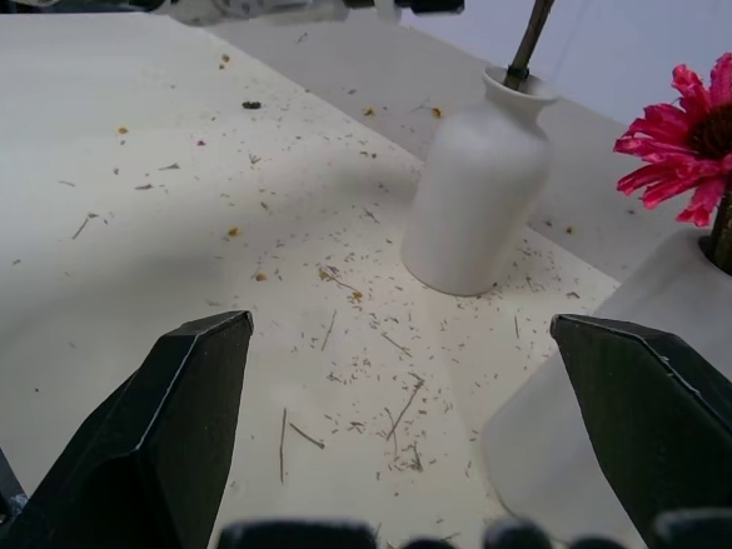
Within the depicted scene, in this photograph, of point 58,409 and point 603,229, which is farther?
point 603,229

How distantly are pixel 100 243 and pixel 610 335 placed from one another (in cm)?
29.9

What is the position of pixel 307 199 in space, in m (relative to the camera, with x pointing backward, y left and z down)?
(-0.386, 0.046, -0.058)

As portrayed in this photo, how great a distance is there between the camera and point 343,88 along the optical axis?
58.4 cm

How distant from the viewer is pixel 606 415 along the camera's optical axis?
0.086 meters

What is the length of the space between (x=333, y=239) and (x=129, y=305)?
142 millimetres

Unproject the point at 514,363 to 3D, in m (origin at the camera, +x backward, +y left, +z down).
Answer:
(-0.297, -0.089, 0.053)

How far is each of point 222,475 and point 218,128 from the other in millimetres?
411

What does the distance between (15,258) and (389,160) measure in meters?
0.305

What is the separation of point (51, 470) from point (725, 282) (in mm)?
172

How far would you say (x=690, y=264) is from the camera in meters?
0.157

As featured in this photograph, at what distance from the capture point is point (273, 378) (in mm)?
253

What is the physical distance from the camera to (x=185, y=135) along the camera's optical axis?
42.2 centimetres

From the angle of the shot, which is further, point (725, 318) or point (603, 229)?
point (603, 229)

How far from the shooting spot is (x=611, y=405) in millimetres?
85

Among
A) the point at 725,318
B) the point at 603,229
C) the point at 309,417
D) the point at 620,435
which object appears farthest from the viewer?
the point at 603,229

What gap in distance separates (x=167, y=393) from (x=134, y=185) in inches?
12.95

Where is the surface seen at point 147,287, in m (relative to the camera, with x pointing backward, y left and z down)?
(-0.282, 0.125, 0.007)

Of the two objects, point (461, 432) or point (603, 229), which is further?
point (603, 229)

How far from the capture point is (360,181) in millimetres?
423

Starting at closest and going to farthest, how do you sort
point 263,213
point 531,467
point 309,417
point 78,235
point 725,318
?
point 725,318, point 531,467, point 309,417, point 78,235, point 263,213

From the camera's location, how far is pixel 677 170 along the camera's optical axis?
135mm

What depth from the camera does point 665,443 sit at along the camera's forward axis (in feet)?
0.232
